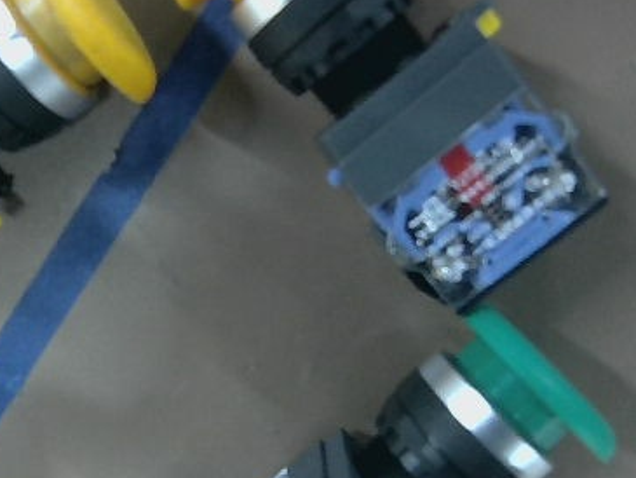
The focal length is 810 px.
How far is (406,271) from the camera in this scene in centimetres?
15.1

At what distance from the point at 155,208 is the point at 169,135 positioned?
1.5 centimetres

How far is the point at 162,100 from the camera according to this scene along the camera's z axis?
0.544ft

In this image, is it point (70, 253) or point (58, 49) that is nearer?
point (58, 49)

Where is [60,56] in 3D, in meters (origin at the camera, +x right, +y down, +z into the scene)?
(-0.045, -0.032, 0.139)

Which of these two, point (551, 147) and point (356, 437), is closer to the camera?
point (551, 147)

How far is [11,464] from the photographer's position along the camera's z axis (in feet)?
0.556

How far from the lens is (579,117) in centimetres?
16.9

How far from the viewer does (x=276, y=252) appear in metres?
0.168

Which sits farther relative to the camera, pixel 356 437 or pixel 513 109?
pixel 356 437

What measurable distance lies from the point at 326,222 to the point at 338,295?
16 mm

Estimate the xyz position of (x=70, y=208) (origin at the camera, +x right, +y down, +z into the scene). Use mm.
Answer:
(-52, -6, 166)

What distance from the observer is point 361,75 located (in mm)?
142

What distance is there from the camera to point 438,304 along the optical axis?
17.1 centimetres

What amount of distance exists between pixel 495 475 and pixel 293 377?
0.047 m

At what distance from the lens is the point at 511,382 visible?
0.484ft

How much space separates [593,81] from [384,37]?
5.2 cm

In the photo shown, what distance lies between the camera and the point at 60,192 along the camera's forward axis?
0.544 ft

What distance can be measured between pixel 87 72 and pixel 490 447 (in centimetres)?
9.8

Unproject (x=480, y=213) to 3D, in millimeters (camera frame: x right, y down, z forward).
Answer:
(28, -4, 143)
